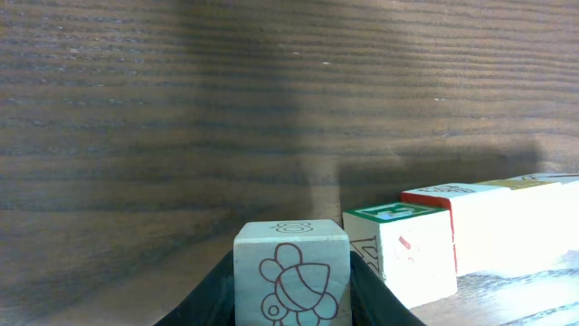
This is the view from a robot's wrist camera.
- Using depth, how far is point (57,221) from point (402,251) (centimetres)?
- The distance is about 11.6cm.
- So is point (138,313) further from the camera than 5cm, would you say?
- yes
- How far away does point (173,292) sit from the point where this was shot (centimetres)?
- About 10.7cm.
- Find the distance between point (402,251) and the camera. In centimetres, please.
- Around 10.0cm.
- Give me the range from the camera to point (372,70). In centimetres, please.
- I'd say 13.2cm.
